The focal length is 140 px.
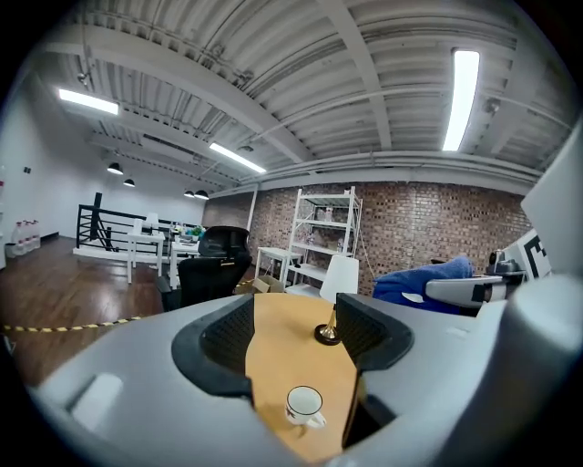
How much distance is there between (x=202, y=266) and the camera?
661mm

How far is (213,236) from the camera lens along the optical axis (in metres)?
0.69

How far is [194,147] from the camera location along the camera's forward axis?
7.498ft

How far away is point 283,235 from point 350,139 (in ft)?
7.90

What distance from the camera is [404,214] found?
1.86 m

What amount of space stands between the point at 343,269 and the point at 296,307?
448mm

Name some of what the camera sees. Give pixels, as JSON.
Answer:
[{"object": "mug", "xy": [304, 406]}]

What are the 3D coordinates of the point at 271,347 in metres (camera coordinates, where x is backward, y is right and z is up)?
(-0.419, -0.083, -0.443)

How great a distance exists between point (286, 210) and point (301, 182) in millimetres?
734

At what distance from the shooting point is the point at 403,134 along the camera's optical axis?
4.913 feet

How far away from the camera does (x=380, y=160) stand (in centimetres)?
180.2

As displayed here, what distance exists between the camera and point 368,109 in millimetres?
1316

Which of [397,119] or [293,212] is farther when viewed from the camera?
[293,212]

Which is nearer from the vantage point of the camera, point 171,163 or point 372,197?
point 372,197

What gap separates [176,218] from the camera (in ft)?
13.36

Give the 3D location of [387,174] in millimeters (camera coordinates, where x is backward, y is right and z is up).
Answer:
(-2009, 1627, 947)

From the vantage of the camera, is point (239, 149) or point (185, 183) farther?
point (185, 183)

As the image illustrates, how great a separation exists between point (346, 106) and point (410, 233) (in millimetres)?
2071
